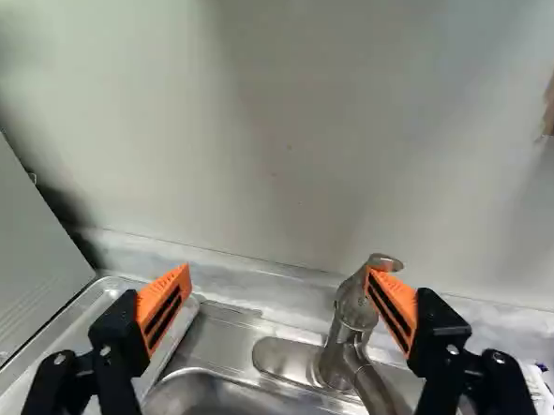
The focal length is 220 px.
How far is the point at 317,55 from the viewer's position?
0.212 metres

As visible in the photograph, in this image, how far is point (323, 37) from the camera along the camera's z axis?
0.668ft

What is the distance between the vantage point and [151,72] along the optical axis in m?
0.258

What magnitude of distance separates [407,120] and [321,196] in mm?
121

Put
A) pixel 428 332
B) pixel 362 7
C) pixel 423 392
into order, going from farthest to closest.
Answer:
pixel 362 7 → pixel 428 332 → pixel 423 392

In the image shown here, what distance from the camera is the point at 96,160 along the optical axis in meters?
0.351

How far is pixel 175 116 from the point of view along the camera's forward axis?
279 mm

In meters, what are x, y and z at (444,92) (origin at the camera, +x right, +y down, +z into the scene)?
(0.151, -0.103, 0.202)

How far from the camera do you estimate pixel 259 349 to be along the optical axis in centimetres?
33.6

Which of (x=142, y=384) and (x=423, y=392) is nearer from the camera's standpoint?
(x=423, y=392)

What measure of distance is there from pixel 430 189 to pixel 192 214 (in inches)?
13.03

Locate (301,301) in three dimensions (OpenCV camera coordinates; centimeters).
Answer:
(4.2, 16.1, 37.0)

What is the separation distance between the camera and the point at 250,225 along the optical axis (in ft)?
1.128

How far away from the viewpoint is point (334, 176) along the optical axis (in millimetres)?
269

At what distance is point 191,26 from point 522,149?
34.0 centimetres

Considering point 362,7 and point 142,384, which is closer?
point 362,7

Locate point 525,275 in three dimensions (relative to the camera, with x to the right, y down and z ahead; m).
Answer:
(0.319, 0.088, 0.272)

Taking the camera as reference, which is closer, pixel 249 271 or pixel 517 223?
pixel 517 223

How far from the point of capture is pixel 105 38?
0.817 feet

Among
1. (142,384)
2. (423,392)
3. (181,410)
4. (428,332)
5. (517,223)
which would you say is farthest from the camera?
(181,410)

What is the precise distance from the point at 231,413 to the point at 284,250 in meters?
0.249

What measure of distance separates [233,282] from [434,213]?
320mm
